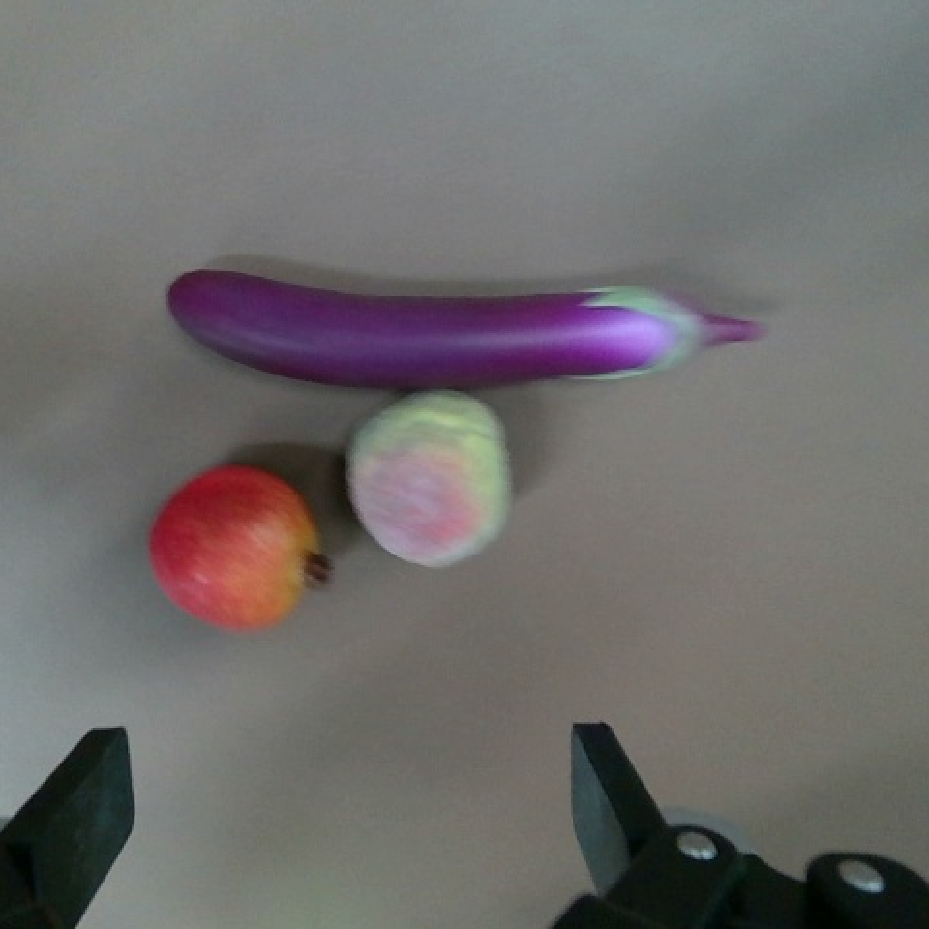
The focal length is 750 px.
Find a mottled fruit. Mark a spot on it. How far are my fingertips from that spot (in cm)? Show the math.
Where the fingertips would meet: at (352, 740), depth: about 16.4 cm
Mottled fruit: at (430, 479), depth: about 31.0 cm
Forward = object depth - fingertip depth = 31.0 - 16.4 = 14.6 cm
Right of the fingertips: about 2.3 cm
Down from the fingertips: about -5.5 cm
Distance = sqrt(forward^2 + right^2 + down^2) = sqrt(14.6^2 + 2.3^2 + (-5.5)^2) = 15.8 cm
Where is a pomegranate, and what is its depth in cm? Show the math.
Position in the image: (235, 550)
Opposite edges: (184, 611), (287, 485)
Apparent span = sqrt((287 - 184)^2 + (611 - 485)^2) = 163 px
True span: about 7.6 cm
Depth = focal length * true span / apparent span = 750 * 7.6 / 163 = 35.0 cm
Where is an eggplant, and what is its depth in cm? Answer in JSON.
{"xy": [434, 335], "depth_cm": 31.3}
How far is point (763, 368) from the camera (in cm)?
33.8
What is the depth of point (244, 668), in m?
0.436
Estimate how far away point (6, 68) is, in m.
0.317
